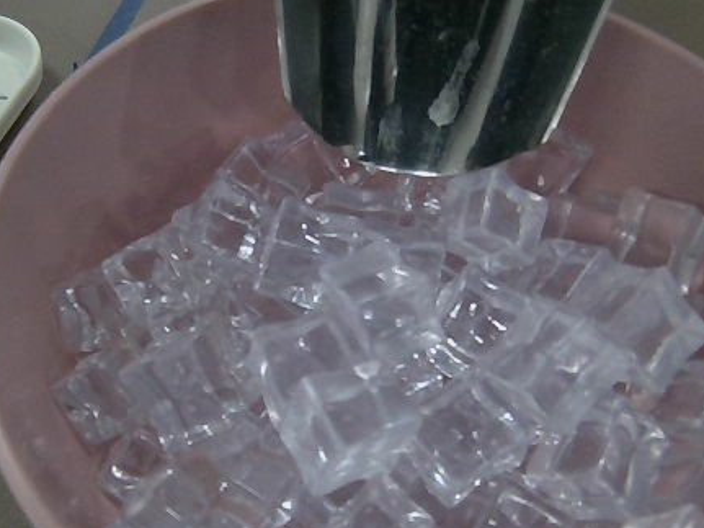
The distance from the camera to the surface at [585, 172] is 24.0 centimeters.
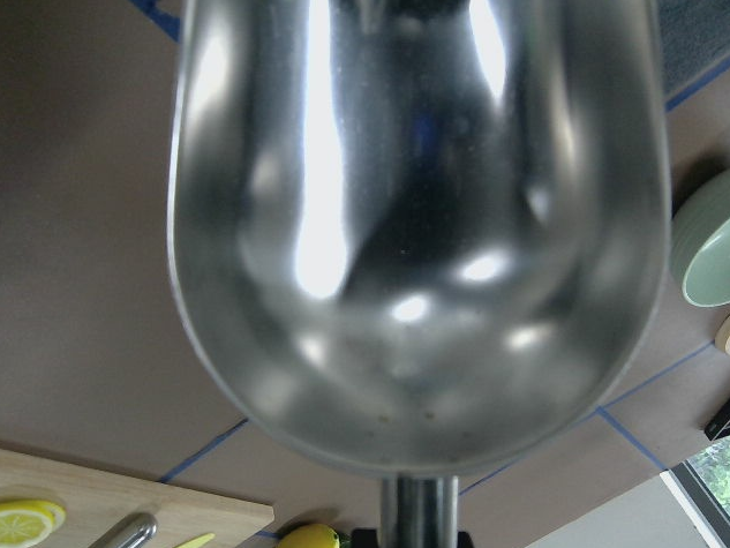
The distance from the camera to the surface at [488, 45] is 12.6 centimeters.
